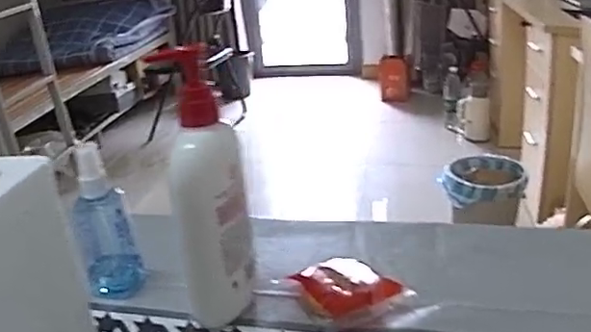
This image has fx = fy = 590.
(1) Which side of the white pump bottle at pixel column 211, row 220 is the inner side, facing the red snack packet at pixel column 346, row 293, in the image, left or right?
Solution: Right
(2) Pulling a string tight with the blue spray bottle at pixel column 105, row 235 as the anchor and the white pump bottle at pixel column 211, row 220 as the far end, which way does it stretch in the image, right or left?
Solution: Right
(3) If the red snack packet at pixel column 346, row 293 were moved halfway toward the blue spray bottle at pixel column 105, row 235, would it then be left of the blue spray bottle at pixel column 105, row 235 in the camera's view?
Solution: No
